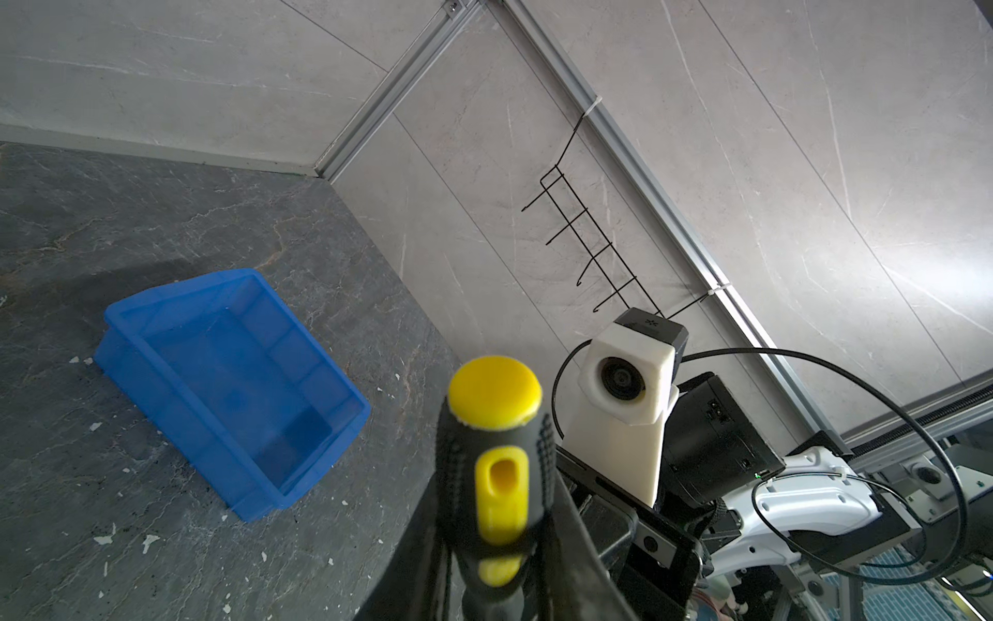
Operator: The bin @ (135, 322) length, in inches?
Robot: 8.3 inches.
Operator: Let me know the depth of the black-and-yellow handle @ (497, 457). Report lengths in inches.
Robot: 2.4 inches.
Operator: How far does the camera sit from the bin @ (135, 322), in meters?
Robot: 0.288 meters.
